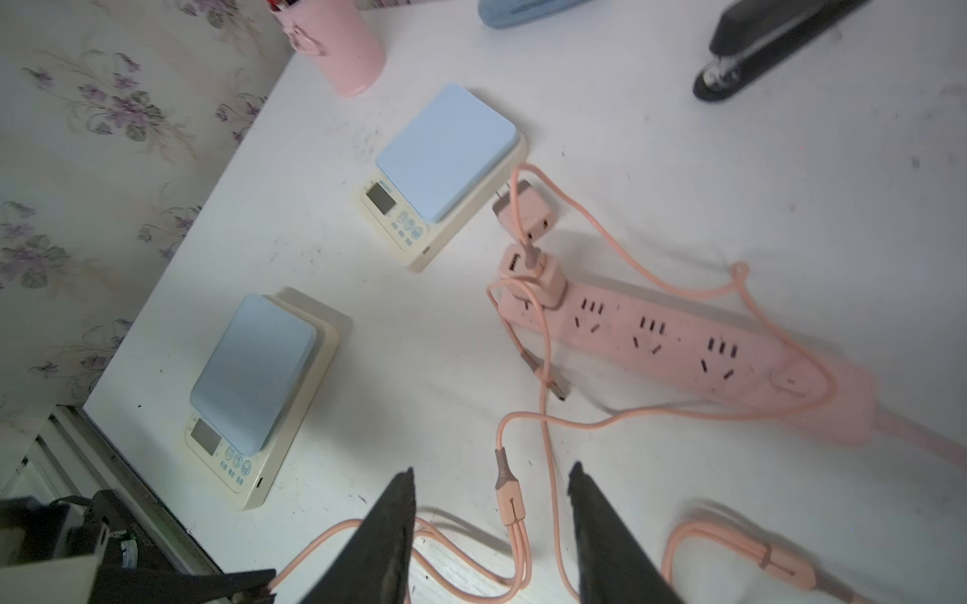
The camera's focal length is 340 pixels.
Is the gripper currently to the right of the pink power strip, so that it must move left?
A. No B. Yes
A
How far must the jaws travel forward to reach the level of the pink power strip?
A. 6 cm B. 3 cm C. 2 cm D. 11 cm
D
